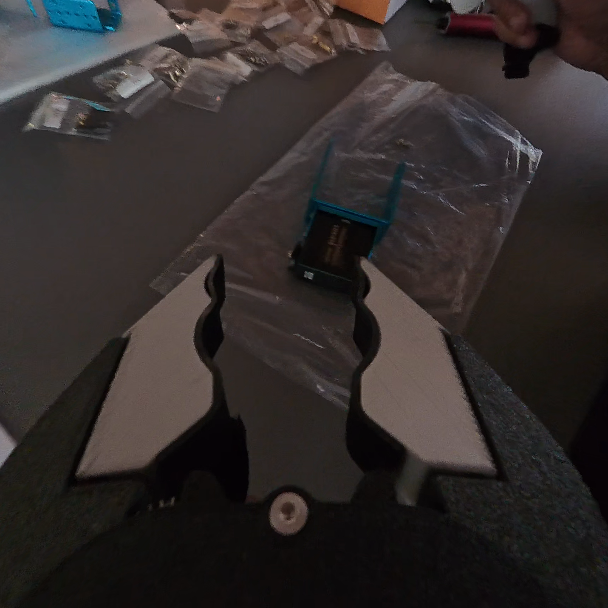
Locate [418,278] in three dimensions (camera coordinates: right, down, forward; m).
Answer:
(0.077, -0.018, 0.234)

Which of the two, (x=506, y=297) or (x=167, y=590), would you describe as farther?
(x=506, y=297)

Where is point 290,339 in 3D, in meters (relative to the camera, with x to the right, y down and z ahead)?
(-0.008, 0.020, 0.204)

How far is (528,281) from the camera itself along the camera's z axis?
9.73 inches

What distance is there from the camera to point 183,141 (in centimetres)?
25.8

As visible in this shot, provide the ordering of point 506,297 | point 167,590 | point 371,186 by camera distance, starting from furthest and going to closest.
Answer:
point 371,186 → point 506,297 → point 167,590

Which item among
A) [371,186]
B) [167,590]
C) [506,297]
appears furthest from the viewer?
[371,186]

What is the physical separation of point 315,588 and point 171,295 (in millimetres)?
82

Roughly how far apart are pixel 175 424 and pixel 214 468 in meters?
0.118

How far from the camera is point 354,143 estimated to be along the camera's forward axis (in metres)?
0.281

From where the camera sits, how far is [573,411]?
21.1cm

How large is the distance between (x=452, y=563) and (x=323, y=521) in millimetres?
18

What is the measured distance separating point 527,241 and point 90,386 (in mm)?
293

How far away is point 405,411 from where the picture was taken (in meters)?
0.073

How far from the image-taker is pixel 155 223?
22.4 cm

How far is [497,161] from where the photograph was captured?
0.970 ft

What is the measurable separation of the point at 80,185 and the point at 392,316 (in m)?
0.237

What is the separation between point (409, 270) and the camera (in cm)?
23.6

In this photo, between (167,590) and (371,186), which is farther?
(371,186)

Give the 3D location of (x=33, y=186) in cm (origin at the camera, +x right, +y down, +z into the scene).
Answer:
(-18.3, -8.0, 22.3)

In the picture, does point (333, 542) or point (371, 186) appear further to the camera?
point (371, 186)

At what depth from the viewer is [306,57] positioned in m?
0.314

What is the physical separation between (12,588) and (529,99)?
1.528 feet
